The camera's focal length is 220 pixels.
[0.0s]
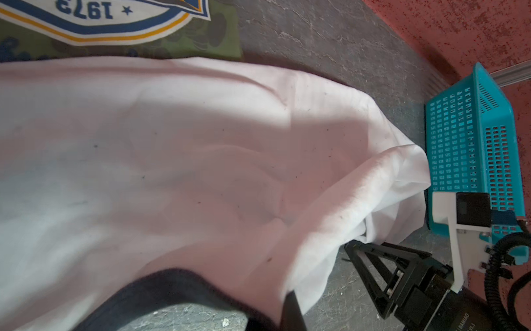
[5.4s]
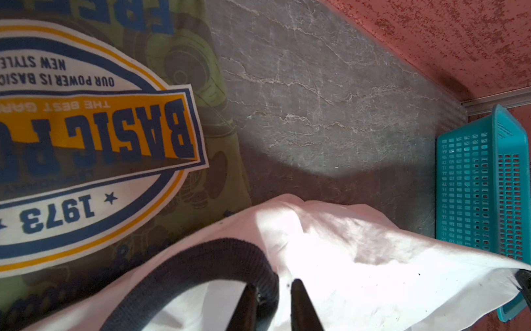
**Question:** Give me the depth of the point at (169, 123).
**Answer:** 16.6 cm.

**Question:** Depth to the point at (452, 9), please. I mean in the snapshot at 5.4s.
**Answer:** 32.6 cm.

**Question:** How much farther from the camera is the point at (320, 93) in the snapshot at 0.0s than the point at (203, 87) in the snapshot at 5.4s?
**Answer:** 8.7 cm.

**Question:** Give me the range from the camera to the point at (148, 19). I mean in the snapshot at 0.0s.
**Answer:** 17.9 cm.

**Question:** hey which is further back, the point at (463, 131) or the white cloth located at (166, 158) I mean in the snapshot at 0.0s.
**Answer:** The point at (463, 131).

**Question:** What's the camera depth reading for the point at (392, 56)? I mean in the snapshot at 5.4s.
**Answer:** 40.1 cm.

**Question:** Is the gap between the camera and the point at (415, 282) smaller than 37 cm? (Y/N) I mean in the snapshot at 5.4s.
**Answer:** Y.

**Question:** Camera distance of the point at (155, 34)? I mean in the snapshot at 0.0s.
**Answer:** 18.0 cm.

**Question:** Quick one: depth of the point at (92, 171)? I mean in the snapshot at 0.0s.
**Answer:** 15.1 cm.

